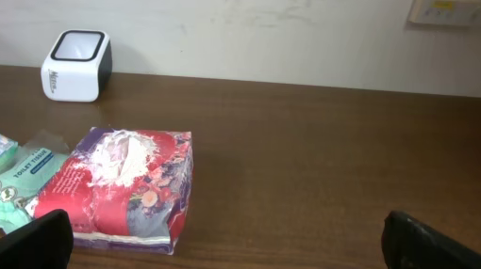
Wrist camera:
Query: lateral offset of the teal packet at <2, 197> from the gripper fingers? Answer in cm. Return JSON. Count left as positive.
Result: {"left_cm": 19.1}
Query: What depth does the camera see the teal packet at <2, 197> at? Answer in cm. Return JSON.
Result: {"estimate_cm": 26.1}
